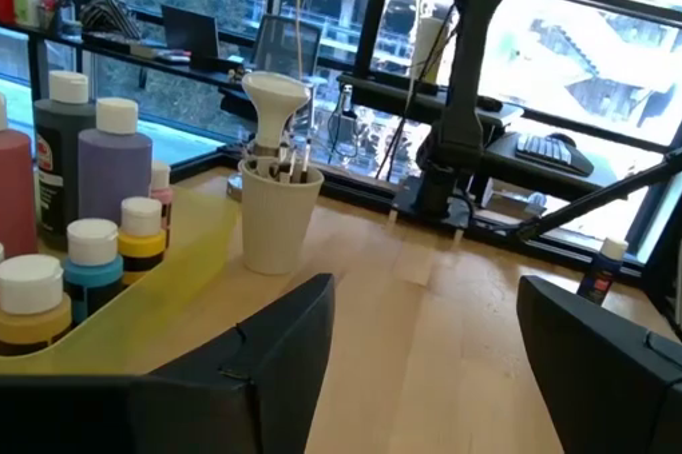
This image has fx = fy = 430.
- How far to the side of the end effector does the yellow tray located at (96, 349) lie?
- Left: 18.7cm
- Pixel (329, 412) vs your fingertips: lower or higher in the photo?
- Lower
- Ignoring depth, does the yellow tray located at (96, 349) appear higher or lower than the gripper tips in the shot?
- Lower
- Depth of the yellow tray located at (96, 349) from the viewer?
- 26.2cm
